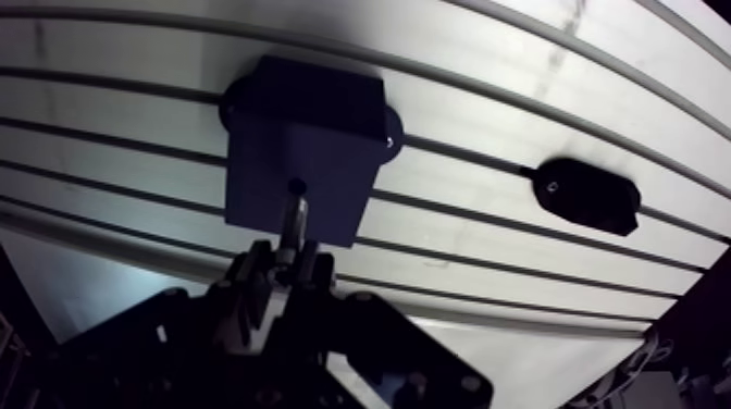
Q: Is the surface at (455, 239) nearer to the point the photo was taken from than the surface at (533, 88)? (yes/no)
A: No.
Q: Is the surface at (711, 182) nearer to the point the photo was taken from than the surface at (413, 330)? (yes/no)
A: No.
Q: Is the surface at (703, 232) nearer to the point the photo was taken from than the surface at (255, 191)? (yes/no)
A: No.
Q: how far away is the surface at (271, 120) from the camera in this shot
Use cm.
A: 18.4
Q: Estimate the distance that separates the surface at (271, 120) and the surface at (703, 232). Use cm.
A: 42.5
